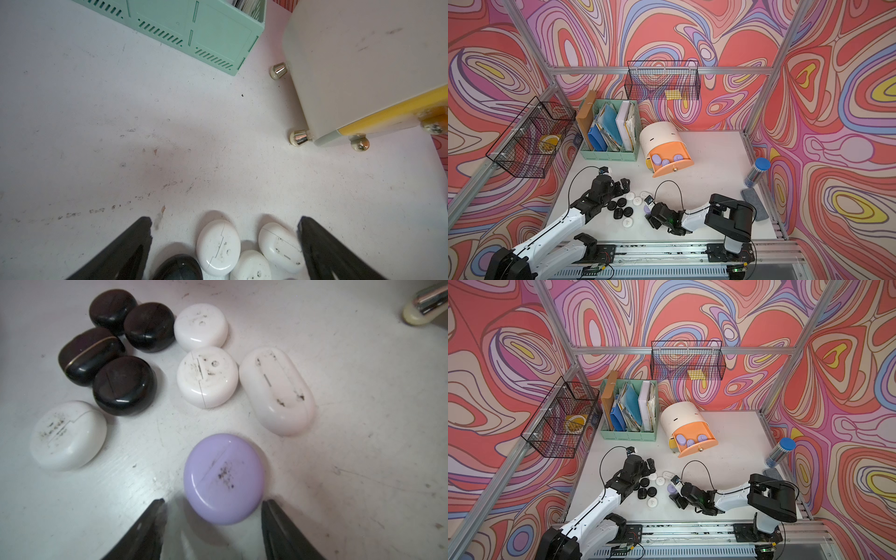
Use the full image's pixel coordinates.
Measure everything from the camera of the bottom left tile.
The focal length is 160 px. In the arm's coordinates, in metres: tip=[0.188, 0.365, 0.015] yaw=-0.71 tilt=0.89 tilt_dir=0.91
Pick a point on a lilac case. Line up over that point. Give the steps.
Lilac case: pixel (224, 479)
Going straight down, the gripper lands at: (217, 509)
Error right in the picture: about 0.005 m
Error up in the picture: about 0.015 m
Picture right, in the arm's axes = (cos(yaw), sin(yaw)) = (cos(-0.71), sin(-0.71)) = (0.758, -0.652)
Picture up, in the arm's axes = (-sin(yaw), cos(yaw)) = (0.652, 0.758)
Move = error right * picture right + error up * picture up = 0.005 * (0.758, -0.652) + 0.015 * (0.652, 0.758) = (0.014, 0.008) m
Goal = tip + move = (0.188, 0.365) + (0.014, 0.008) = (0.202, 0.373) m
Length of the move = sqrt(0.014^2 + 0.008^2) = 0.016 m
Already lined up (within 0.02 m)? 0.016 < 0.02, so yes
